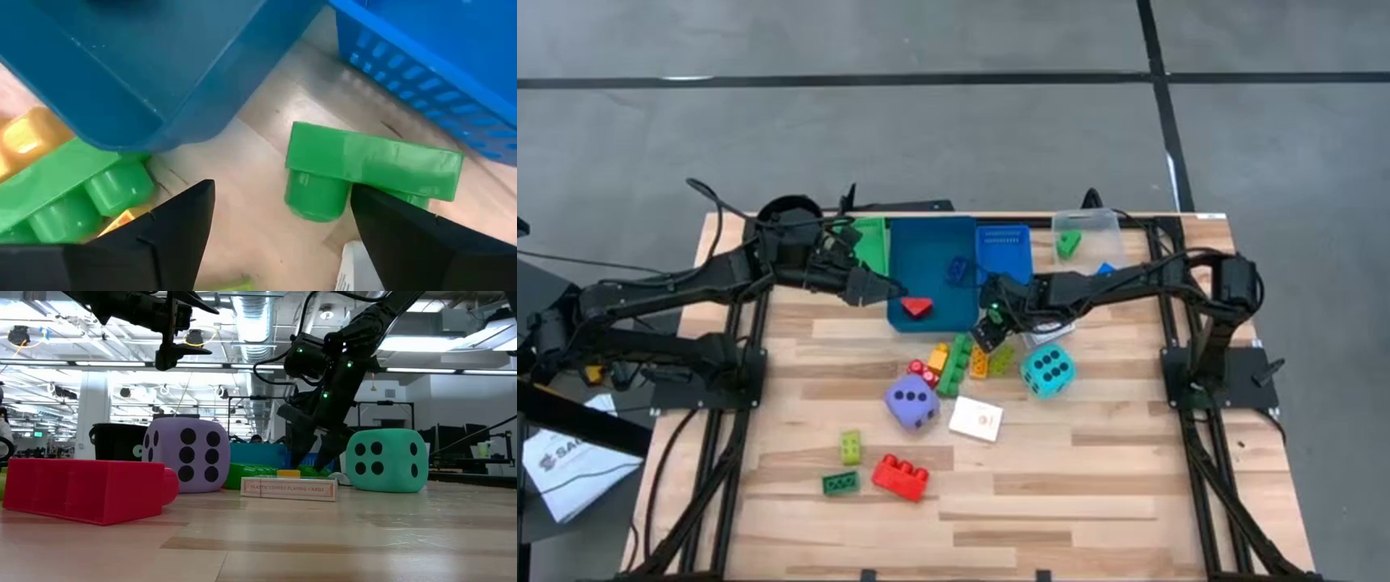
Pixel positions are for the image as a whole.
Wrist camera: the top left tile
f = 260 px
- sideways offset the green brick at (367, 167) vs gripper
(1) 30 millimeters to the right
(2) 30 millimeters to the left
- 1
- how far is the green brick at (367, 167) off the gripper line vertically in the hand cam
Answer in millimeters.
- 14 millimeters up
